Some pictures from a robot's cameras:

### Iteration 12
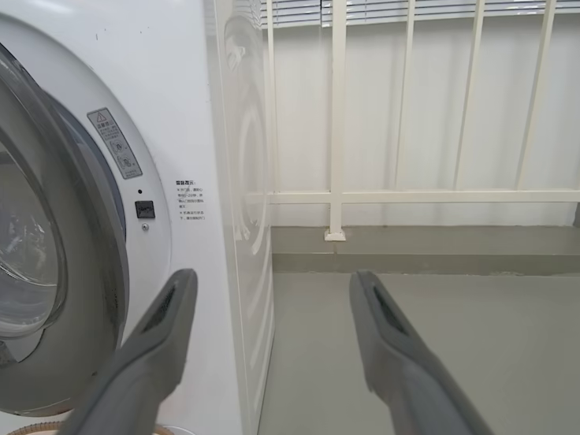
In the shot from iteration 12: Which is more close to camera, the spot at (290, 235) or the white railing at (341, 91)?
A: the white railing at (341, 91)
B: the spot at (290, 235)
A: the white railing at (341, 91)


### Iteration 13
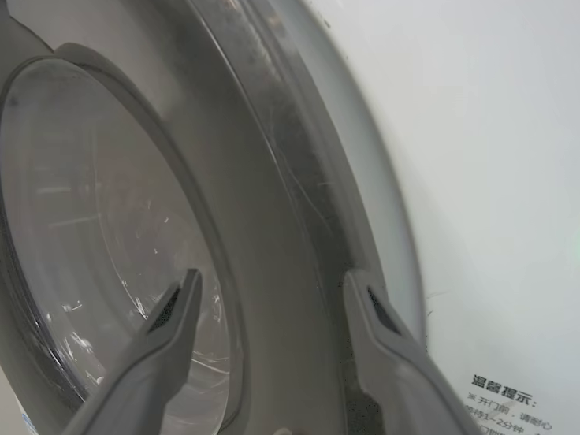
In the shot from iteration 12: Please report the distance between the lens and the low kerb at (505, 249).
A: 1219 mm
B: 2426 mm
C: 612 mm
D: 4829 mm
A: 1219 mm

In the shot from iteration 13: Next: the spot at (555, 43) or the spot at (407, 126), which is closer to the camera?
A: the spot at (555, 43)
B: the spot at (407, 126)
A: the spot at (555, 43)

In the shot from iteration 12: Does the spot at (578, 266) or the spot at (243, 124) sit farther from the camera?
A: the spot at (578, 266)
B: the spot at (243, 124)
A: the spot at (578, 266)

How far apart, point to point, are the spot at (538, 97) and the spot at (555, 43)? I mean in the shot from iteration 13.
13 mm.

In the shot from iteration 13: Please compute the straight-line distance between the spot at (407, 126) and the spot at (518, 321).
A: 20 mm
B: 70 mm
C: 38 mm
B: 70 mm

